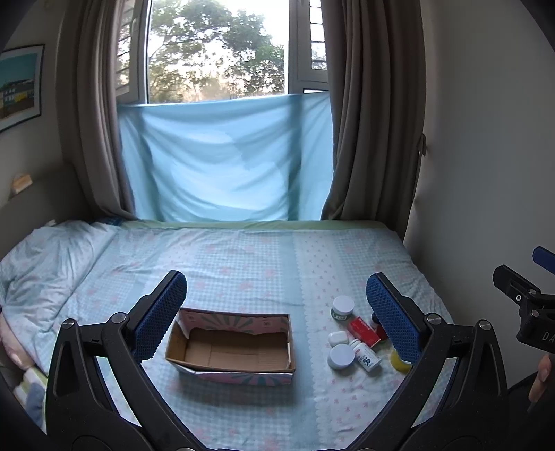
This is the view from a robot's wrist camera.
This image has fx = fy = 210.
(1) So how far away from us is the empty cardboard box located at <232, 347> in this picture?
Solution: about 20.3 inches
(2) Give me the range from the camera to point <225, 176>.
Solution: about 47.2 inches
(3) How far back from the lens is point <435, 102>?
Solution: about 28.0 inches
